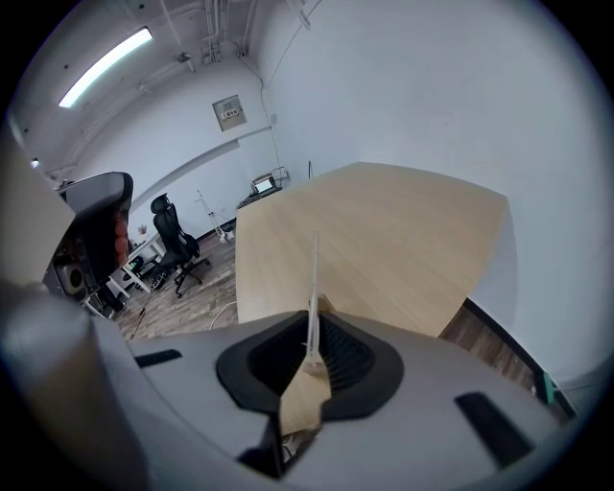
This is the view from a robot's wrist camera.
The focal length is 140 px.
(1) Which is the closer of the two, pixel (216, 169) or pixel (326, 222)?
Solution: Pixel (326, 222)
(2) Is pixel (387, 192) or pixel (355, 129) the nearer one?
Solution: Pixel (387, 192)
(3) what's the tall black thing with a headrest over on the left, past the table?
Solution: an office chair
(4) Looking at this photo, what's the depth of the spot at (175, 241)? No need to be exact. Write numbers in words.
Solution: One hundred thirty-seven centimetres
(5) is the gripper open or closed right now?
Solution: looks closed
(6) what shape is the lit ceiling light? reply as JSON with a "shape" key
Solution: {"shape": "long thin rectangle"}
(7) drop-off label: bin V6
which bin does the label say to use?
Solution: bin V6
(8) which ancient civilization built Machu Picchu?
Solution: the Inca
